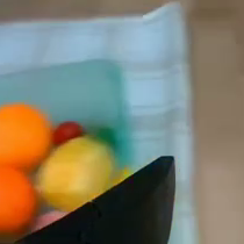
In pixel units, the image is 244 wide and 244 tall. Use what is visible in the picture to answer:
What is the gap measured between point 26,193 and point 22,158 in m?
0.027

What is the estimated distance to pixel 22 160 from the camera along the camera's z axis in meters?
0.306

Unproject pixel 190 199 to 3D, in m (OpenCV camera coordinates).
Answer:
(0.053, 0.060, 0.290)

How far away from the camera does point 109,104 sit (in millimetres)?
340

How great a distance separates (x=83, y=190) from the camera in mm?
281

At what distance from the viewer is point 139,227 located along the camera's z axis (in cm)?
7.6

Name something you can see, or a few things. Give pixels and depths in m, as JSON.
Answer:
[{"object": "lemon", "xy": [75, 172], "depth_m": 0.280}]

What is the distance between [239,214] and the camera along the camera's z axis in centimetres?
28.0

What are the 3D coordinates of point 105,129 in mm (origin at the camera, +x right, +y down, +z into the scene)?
(-13, 7, 348)

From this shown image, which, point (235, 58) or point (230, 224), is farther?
point (235, 58)

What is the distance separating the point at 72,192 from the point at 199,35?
0.791ft

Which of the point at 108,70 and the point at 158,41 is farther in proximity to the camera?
the point at 158,41

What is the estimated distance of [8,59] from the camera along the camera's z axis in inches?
17.35

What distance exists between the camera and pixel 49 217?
0.934 ft

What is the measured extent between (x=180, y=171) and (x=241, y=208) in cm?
5.7

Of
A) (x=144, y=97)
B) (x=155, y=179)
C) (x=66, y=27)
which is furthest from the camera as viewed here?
(x=66, y=27)

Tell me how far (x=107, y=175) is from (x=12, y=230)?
7.1 cm

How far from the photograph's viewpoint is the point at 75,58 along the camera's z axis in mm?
425
